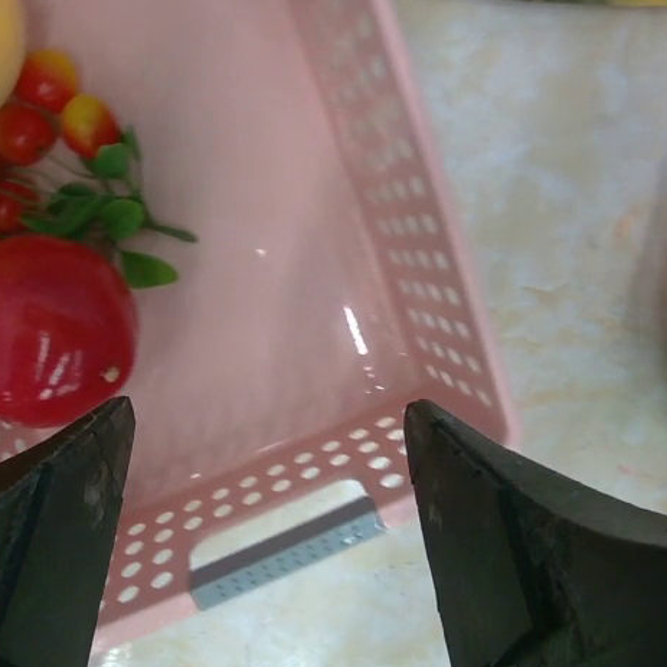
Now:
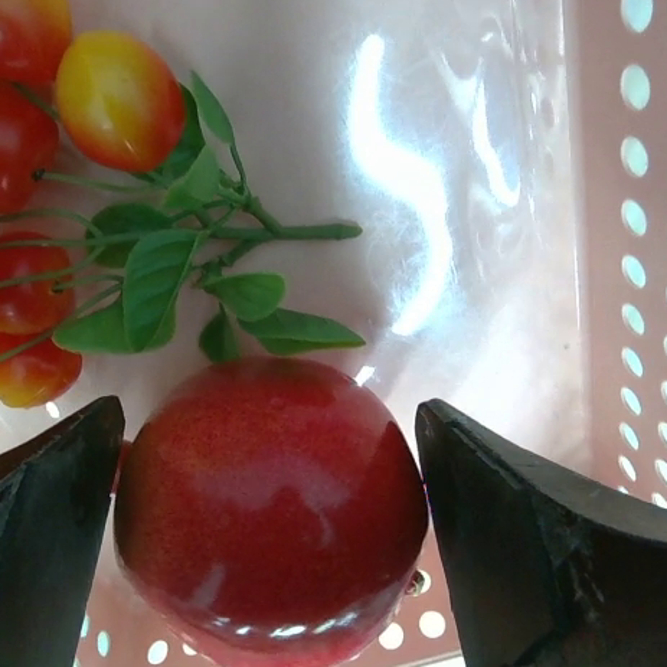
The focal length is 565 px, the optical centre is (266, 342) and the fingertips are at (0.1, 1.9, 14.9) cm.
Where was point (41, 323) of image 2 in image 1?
[13, 225]
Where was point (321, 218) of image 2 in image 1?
[178, 226]
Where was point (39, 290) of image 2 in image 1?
[19, 206]
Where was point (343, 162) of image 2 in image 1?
[204, 209]
